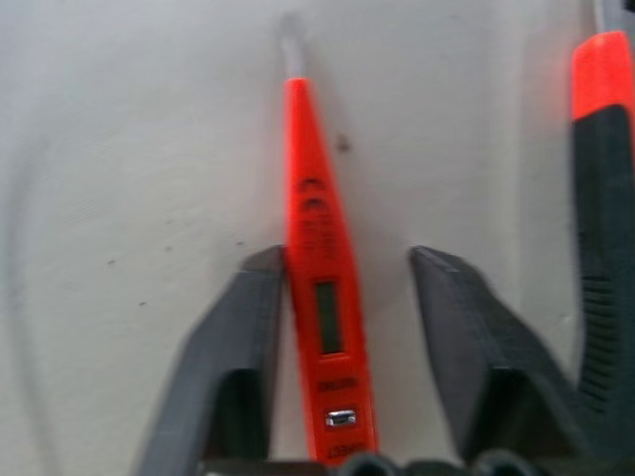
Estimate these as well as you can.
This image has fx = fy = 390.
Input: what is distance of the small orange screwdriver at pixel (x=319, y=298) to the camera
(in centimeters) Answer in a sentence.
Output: The camera sees the small orange screwdriver at pixel (x=319, y=298) at a depth of 9.5 centimeters.
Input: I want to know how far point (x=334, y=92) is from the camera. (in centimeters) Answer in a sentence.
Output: The distance from the camera to point (x=334, y=92) is 10.4 centimeters.
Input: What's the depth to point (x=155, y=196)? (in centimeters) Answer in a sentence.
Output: In camera coordinates, point (x=155, y=196) has a depth of 10.0 centimeters.
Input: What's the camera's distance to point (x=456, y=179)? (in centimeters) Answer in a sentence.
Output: The camera is separated from point (x=456, y=179) by 10.7 centimeters.
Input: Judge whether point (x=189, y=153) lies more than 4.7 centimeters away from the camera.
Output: yes
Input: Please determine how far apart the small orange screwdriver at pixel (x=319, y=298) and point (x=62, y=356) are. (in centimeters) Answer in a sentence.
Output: The distance separating the small orange screwdriver at pixel (x=319, y=298) and point (x=62, y=356) is roughly 6.8 centimeters.
